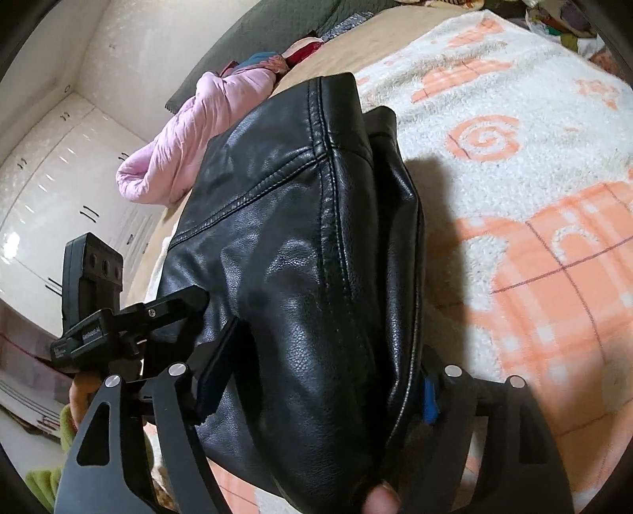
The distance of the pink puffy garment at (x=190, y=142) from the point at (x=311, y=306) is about one hundred three centimetres.
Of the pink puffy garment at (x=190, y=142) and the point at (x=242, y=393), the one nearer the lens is the point at (x=242, y=393).
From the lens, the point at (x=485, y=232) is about twelve centimetres away.
